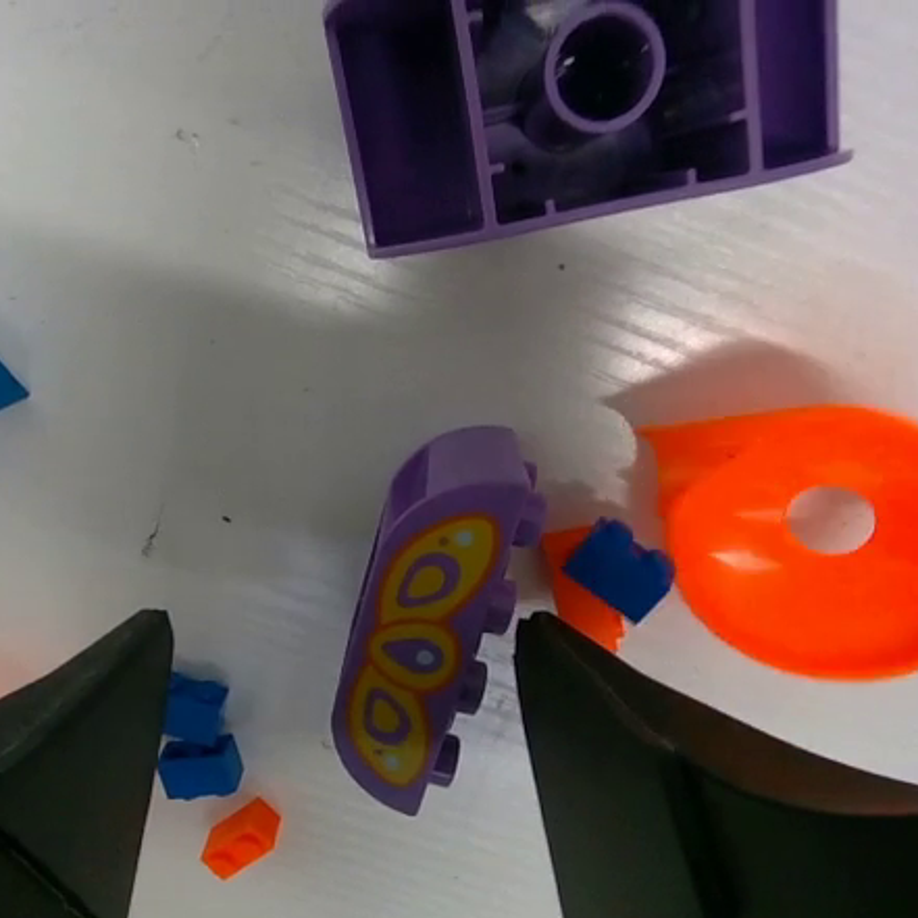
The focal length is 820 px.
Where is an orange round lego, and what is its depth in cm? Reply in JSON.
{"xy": [885, 608], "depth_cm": 14.5}
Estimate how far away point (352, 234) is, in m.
0.138
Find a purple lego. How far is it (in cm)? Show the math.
Location: (677, 119)
Edges: (346, 129), (836, 89)
Span in pixels = sqrt((836 - 346)**2 + (129 - 89)**2) = 492 px
Physical span ~ 6.3 cm
Distance = focal length * physical span / span in pixels = 820 * 6.3 / 492 = 10.5 cm
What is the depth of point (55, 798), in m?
0.090
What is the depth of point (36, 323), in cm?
14.8
